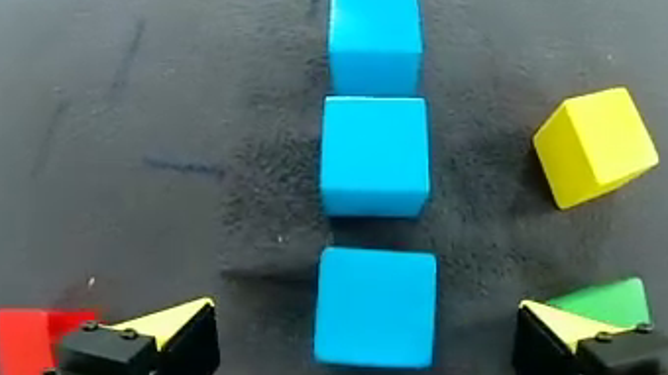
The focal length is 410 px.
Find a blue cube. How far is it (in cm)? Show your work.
Pixel: (378, 295)
Endpoints: (316, 304), (434, 312)
Size in pixels = √((434 - 316)² + (312 - 304)²) = 118 px
Actual size ≈ 3.0 cm
Depth = focal length × actual size / size in pixels = 410 × 3.0 / 118 = 10.4 cm
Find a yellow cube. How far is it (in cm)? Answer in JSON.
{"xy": [592, 146], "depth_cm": 11.7}
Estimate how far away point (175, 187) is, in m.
0.144
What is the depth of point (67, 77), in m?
0.163
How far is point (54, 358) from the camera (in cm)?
9.2
